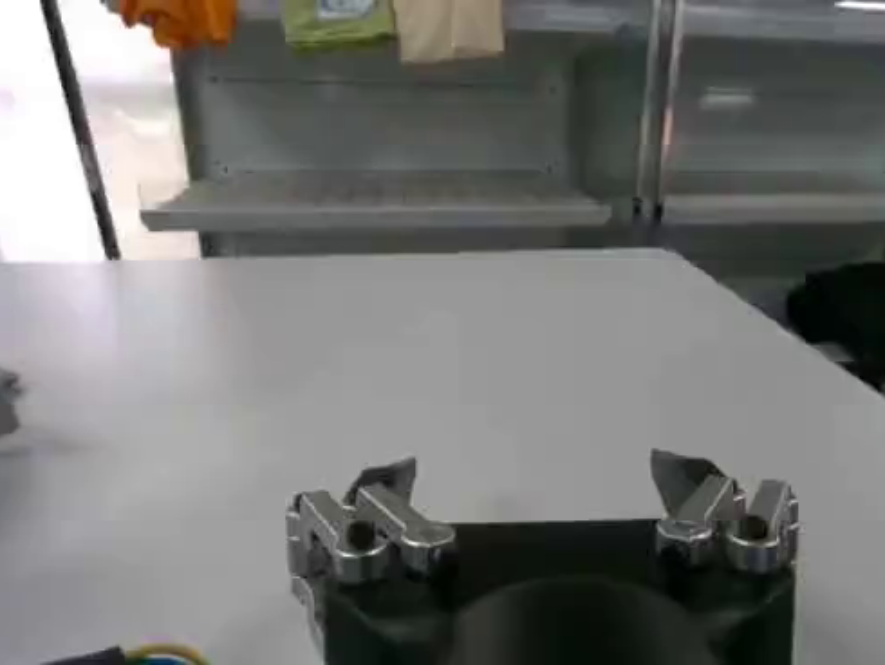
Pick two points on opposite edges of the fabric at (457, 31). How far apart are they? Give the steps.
Real size ≈ 18.6 cm
Edge pixels: (398, 31), (503, 31)
Size in pixels = 503 − 398 = 105 px
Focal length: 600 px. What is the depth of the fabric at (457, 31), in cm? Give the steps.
Distance from the camera = focal length × real size ÷ size in pixels = 600 × 18.6 ÷ 105 = 106.3 cm
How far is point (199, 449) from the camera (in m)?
0.321
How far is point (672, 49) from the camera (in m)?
1.034
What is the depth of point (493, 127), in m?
1.498
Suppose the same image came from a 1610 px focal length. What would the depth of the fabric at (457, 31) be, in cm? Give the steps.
Distance from the camera = focal length × real size ÷ size in pixels = 1610 × 18.6 ÷ 105 = 285.2 cm
